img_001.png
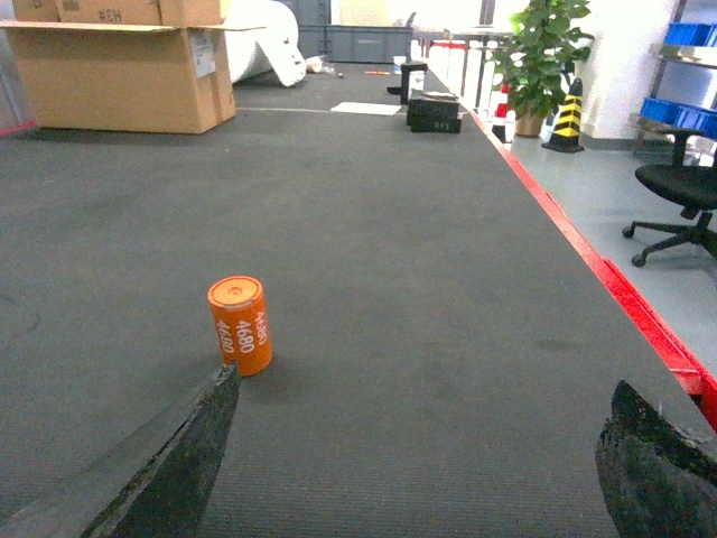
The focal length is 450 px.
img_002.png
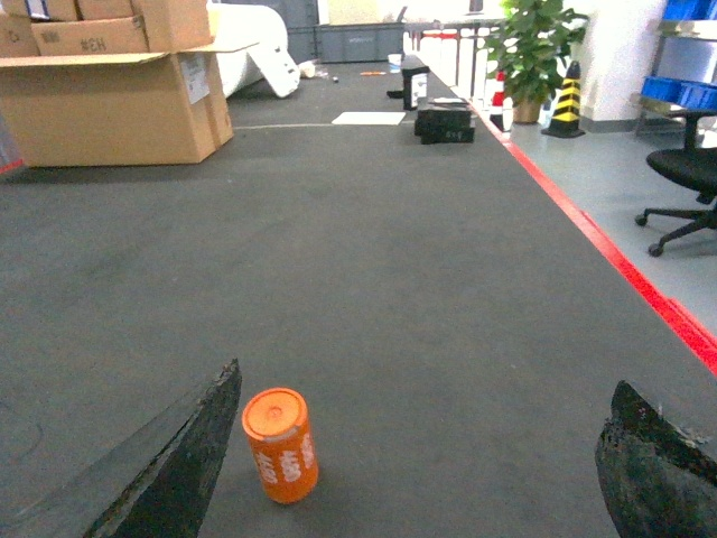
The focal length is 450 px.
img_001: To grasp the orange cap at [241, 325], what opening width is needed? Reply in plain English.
Width-wise, the orange cap at [241, 325] comes in at 0.044 m.
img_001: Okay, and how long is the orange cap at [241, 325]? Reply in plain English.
The overall length of the orange cap at [241, 325] works out to 0.092 m.
